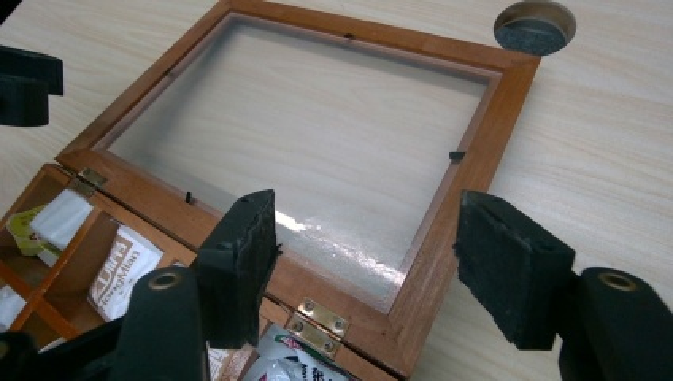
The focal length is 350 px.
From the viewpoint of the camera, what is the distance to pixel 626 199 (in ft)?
0.601

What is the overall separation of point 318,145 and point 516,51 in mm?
138

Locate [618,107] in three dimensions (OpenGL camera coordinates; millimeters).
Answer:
(166, 49, -201)

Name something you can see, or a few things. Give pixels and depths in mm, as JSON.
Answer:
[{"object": "brass hinge", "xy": [321, 326], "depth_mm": 149}]

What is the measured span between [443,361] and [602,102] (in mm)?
177

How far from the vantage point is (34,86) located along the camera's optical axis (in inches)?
6.56

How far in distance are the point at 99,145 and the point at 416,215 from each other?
0.217 meters

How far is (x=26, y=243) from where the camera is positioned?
22.6 centimetres

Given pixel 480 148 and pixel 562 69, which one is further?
pixel 562 69

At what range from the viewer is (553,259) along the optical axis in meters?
0.065

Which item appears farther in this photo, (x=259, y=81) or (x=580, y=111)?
(x=259, y=81)

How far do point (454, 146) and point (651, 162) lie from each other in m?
0.102

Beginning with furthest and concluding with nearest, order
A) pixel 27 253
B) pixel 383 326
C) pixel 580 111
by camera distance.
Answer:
1. pixel 27 253
2. pixel 580 111
3. pixel 383 326

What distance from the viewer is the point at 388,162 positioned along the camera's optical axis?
0.734 ft

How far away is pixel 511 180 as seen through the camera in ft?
0.661

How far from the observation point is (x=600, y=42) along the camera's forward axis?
217 millimetres

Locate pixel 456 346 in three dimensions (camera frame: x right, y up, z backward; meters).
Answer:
(0.063, -0.082, -0.179)

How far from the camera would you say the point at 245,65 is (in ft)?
0.934
